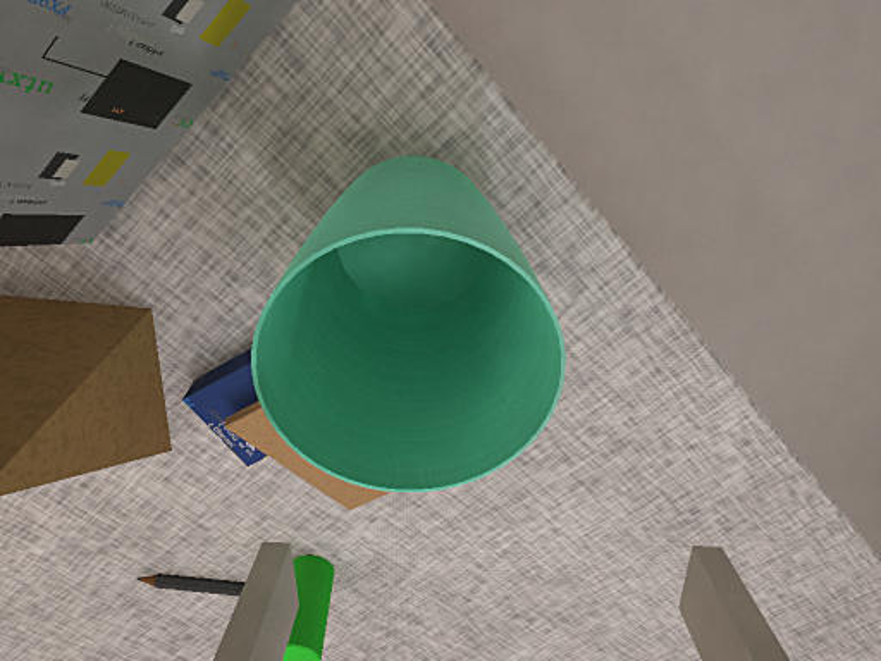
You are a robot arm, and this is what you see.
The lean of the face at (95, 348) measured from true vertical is 0°.
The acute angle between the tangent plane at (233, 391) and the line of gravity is 90°.
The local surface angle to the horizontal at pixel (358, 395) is 87°.
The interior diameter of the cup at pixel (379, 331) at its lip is 8.0 cm.
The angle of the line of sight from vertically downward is 29°.
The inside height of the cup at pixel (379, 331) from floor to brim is 10.7 cm.
